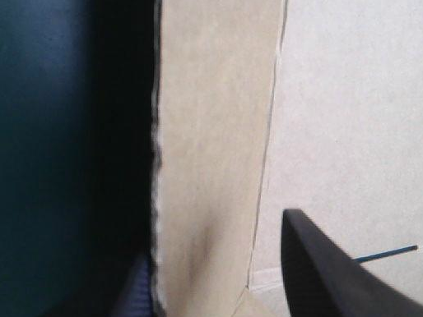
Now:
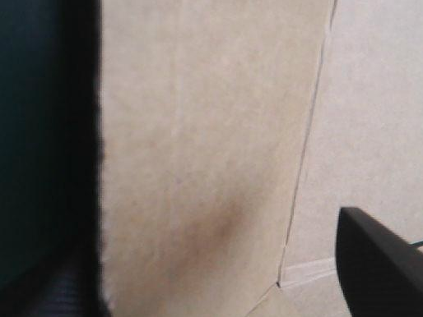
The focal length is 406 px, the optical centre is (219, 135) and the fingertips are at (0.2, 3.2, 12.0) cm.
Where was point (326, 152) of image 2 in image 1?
[285, 162]
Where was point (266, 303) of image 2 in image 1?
[242, 305]
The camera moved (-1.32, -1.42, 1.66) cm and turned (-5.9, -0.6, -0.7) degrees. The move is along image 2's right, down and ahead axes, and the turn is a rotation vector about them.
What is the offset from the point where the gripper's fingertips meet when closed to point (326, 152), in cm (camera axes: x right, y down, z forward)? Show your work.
Same point in image 1: (285, 162)
Lens distortion: small
Corrected for the turn = (285, 162) rotated by (5.9, 0.6, 0.7) degrees = (289, 121)
Disparity in x = 289 - 326 = -37 px
Pixels from centre = 289 - 219 = 70 px
Depth = (focal length * move right - pixels from centre * move ahead) / disparity = (406 * (-1.32) - 70 * 1.66) / (-37) = (-535.92 - 116.2) / (-37) = -652.12 / (-37) = 17.6 cm
Right of the camera = (x - centre x) * depth / focal length = (326 - 219) * 17.6 / 406 = 4.6 cm
Down from the camera = (y - centre y) * depth / focal length = (152 - 135) * 17.6 / 406 = 0.7 cm
From the fingertips = (right, down, depth) - fingertips = (4.6, 0.7, 17.6) - (0.2, 3.2, 12.0) = (4.4, -2.5, 5.6) cm
Is that point where the fingertips would close? no
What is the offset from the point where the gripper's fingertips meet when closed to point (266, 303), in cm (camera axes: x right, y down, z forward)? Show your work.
Same point in image 1: (242, 305)
Lens distortion: small
Corrected for the turn = (242, 305) rotated by (5.9, 0.6, 0.7) degrees = (244, 258)
Disparity in y = 258 - 303 = -45 px
Pixels from centre = 258 - 135 = 123 px
Depth = (focal length * move down - pixels from centre * move ahead) / disparity = (406 * (-1.42) - 123 * 1.66) / (-45) = (-576.52 - 204.18) / (-45) = -780.7 / (-45) = 17.3 cm
Right of the camera = (x - centre x) * depth / focal length = (266 - 219) * 17.3 / 406 = 2.0 cm
Down from the camera = (y - centre y) * depth / focal length = (303 - 135) * 17.3 / 406 = 7.2 cm
From the fingertips = (right, down, depth) - fingertips = (2.0, 7.2, 17.3) - (0.2, 3.2, 12.0) = (1.8, 4.0, 5.3) cm
Is that point where the fingertips would close? no
